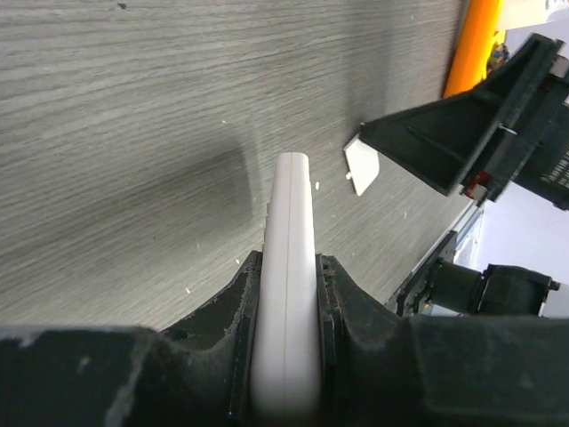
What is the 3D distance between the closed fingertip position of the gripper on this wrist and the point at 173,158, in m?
0.070

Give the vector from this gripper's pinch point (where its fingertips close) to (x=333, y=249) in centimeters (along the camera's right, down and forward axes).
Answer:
(3.6, 1.0, 15.6)

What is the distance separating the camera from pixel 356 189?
30.7 centimetres

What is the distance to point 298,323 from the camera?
9.3 cm

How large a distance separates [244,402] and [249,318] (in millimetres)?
19

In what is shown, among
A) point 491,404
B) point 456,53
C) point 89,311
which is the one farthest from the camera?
point 456,53

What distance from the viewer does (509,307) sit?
0.443 metres

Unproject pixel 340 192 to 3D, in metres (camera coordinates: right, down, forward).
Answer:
(0.042, -0.016, 0.290)

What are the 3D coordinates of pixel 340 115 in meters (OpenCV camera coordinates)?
(0.039, -0.068, 0.264)

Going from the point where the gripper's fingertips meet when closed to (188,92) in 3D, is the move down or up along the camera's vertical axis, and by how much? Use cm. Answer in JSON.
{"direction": "up", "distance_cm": 7.1}

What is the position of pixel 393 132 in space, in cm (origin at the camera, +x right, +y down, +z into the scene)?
(7.6, -5.6, 26.2)

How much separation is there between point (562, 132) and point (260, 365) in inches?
8.96

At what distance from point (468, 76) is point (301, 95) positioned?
26.1 centimetres

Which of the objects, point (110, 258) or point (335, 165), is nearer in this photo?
point (110, 258)

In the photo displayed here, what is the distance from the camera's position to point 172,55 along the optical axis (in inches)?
6.20

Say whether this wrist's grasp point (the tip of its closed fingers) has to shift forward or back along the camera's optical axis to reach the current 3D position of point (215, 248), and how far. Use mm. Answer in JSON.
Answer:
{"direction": "forward", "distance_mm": 54}

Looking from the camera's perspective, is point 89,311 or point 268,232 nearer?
point 268,232

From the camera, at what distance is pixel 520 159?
0.217 m

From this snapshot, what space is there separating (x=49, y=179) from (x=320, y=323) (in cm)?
10.5

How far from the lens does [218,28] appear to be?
0.171 metres

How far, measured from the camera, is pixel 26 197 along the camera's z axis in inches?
5.11

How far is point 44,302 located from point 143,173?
0.060 meters

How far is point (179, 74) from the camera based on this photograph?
6.37 inches

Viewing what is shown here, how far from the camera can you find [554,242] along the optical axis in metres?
0.703

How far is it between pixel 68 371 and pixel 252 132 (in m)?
0.180

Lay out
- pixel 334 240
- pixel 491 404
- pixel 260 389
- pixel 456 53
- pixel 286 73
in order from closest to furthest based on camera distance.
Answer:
pixel 491 404 < pixel 260 389 < pixel 286 73 < pixel 334 240 < pixel 456 53
